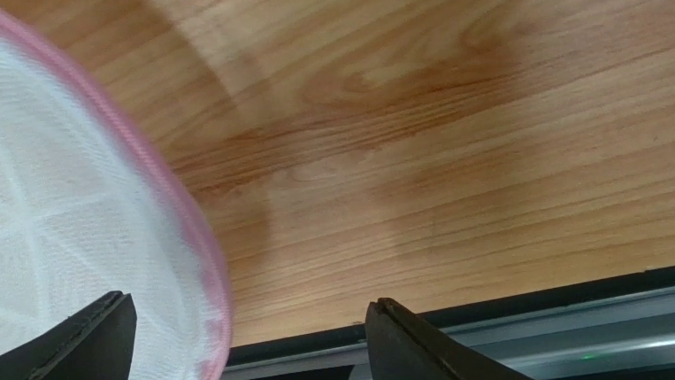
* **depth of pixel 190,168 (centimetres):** 16
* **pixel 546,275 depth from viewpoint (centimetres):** 17
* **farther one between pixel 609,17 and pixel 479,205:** pixel 479,205
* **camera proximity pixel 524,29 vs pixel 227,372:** pixel 524,29
